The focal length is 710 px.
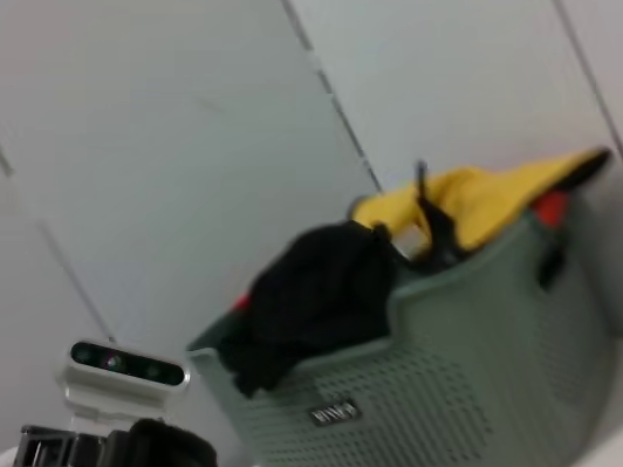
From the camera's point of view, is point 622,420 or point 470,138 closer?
point 622,420

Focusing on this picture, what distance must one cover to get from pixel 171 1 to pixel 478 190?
0.484m

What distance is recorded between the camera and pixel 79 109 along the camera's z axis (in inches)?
34.45

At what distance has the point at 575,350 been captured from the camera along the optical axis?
60.9 cm

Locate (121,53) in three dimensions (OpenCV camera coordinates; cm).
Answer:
(-23.7, -22.5, 89.1)

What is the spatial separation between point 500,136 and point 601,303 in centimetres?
19.7

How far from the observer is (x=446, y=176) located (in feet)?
2.360

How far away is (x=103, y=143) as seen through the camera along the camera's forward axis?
884 mm

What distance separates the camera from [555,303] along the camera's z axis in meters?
0.597

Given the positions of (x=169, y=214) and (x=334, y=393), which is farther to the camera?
(x=169, y=214)

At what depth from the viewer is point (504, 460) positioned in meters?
0.570

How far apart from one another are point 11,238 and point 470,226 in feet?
1.798

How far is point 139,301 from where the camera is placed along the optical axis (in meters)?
0.891

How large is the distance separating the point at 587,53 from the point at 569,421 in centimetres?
30.8

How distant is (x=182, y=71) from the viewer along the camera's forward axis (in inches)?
35.95

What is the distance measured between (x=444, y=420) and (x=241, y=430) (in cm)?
24.2

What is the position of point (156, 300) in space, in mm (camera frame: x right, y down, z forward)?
(-197, 85, 898)

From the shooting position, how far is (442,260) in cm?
60.1

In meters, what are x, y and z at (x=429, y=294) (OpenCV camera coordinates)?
(0.088, 0.046, 0.532)

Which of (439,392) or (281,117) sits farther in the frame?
(281,117)

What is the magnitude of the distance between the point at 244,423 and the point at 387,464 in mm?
162
